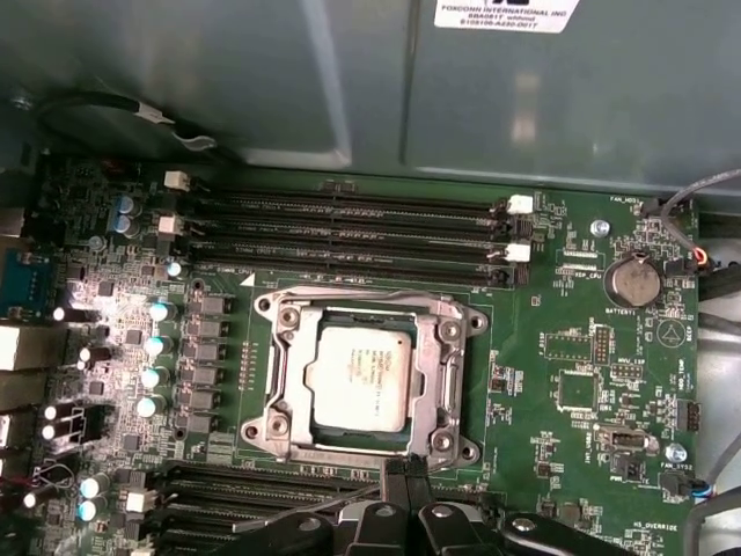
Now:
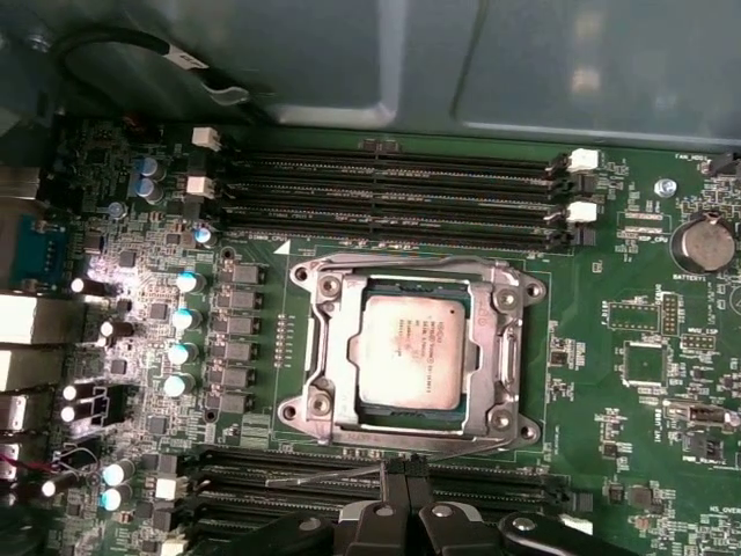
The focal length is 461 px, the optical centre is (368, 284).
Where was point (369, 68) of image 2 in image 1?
[321, 124]
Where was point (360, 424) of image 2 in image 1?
[315, 444]
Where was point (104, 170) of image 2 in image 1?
[86, 206]
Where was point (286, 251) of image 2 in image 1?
[251, 283]
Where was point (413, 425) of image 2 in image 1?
[363, 446]
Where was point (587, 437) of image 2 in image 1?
[523, 458]
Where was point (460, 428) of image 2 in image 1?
[405, 448]
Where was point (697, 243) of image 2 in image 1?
[626, 281]
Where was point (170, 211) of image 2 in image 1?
[146, 245]
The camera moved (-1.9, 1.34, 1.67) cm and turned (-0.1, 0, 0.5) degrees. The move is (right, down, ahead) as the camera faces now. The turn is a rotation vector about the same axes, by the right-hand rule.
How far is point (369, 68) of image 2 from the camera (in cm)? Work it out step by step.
In image 1: (321, 124)
Lens distortion: small
Corrected for the turn = (321, 124) rotated by (0.1, 0, -0.5) degrees = (320, 124)
Parallax in y = 124 - 68 = 56 px
Pixels from centre = 124 - 284 = -160 px
Depth = (focal length · move down - pixels from centre · move ahead) / parallax = (461 · 1.34 - (-160) · 1.67) / 56 = (617.74 - (-267.2)) / 56 = 884.94 / 56 = 15.8 cm
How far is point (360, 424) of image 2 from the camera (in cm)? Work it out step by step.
In image 1: (315, 444)
Lens distortion: small
Corrected for the turn = (315, 444) rotated by (0.1, 0, -0.5) degrees = (316, 444)
Parallax in x = 316 - 360 = -44 px
Pixels from centre = 316 - 368 = -52 px
Depth = (focal length · move right - pixels from centre · move ahead) / parallax = (461 · (-1.9) - (-52) · 1.67) / (-44) = (-875.9 - (-86.84)) / (-44) = -789.06 / (-44) = 17.9 cm
